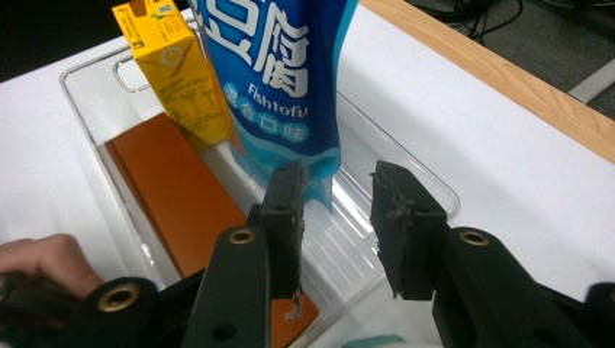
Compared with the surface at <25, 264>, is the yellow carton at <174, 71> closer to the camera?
No
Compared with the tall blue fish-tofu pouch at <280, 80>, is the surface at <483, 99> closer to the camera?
No
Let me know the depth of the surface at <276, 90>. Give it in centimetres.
It's 14.9 cm away.
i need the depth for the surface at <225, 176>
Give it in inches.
Roughly 10.9 in.
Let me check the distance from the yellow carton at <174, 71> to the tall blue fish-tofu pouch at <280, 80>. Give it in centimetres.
approx 10.9 cm
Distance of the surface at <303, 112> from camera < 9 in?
Yes
